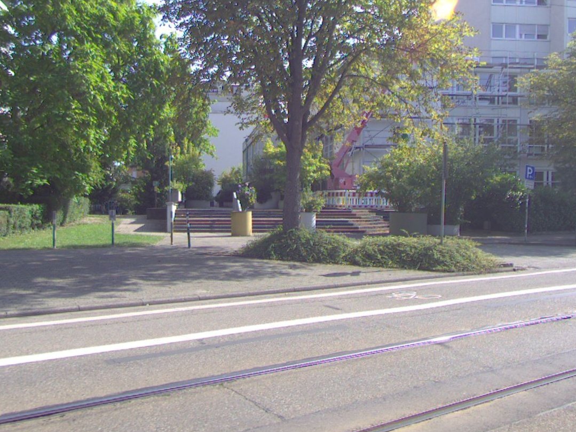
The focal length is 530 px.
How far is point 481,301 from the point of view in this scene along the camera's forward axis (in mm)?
8252

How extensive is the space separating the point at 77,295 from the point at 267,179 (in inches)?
942

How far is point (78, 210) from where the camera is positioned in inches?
1082

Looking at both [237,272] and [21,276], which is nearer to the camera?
[21,276]

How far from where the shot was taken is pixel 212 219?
2486 centimetres

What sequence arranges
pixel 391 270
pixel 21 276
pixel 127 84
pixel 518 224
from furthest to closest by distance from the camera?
pixel 518 224, pixel 127 84, pixel 391 270, pixel 21 276

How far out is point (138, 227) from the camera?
22096mm

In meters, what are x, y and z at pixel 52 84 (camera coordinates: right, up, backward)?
(-8.74, 4.70, -18.61)

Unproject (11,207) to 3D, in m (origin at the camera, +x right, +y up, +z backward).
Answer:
(-9.55, 0.26, -17.25)

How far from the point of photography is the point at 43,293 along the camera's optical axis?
794 centimetres

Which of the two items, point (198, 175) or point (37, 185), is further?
point (198, 175)

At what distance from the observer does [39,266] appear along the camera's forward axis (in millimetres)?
10375

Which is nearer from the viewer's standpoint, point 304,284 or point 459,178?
point 304,284

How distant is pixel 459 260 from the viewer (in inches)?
520

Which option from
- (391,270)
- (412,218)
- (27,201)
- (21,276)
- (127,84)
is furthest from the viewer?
(412,218)

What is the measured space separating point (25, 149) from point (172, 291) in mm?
13635

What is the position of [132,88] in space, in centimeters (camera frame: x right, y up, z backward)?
(-679, 533, -2215)

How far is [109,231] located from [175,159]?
47.0ft

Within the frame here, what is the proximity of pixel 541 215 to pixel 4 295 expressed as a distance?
27640mm

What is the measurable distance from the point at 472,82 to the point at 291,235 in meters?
6.09

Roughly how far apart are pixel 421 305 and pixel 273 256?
5.55 m

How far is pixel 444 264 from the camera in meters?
13.0

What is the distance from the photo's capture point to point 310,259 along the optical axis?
42.3ft
